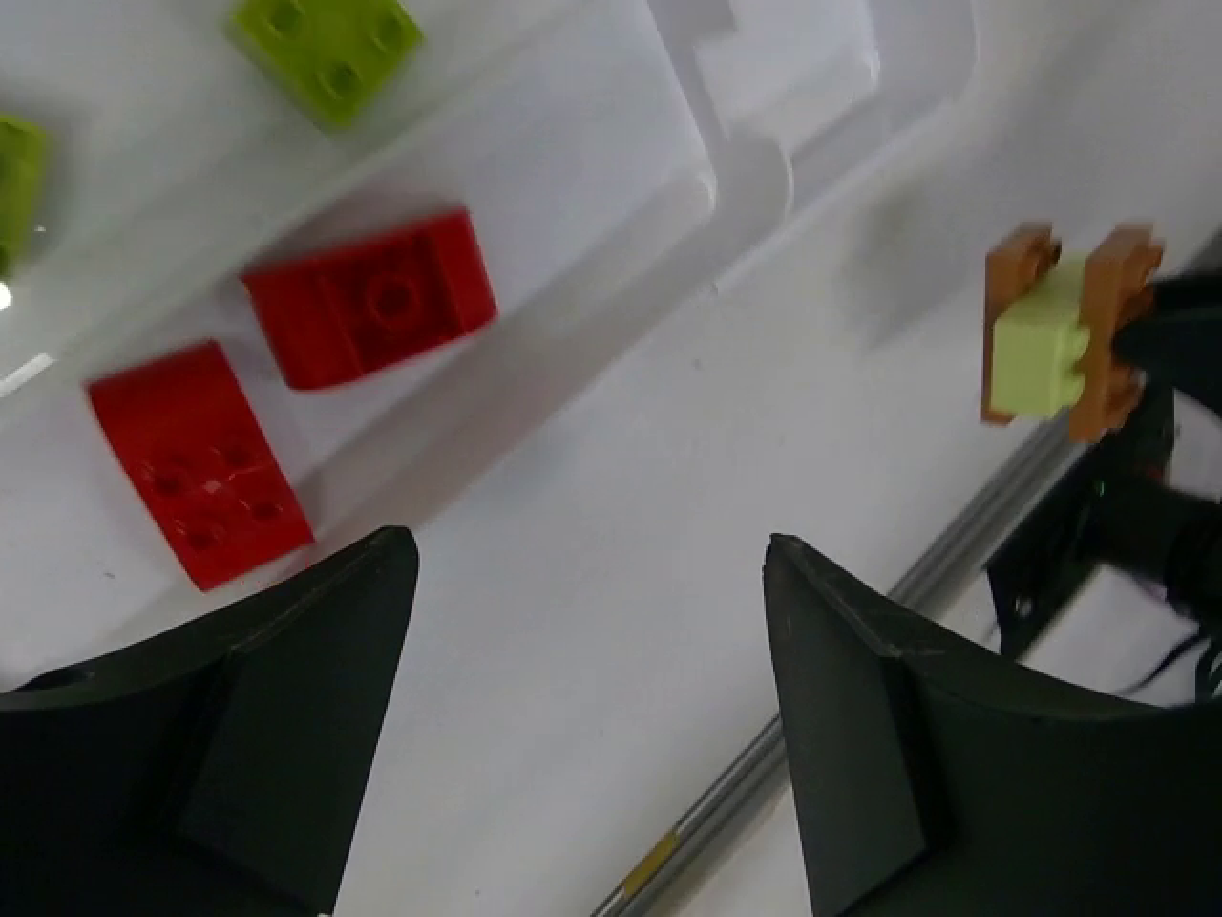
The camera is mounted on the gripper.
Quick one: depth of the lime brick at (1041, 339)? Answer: 22.7 centimeters
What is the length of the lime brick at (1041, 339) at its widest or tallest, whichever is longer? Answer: 4.7 centimeters
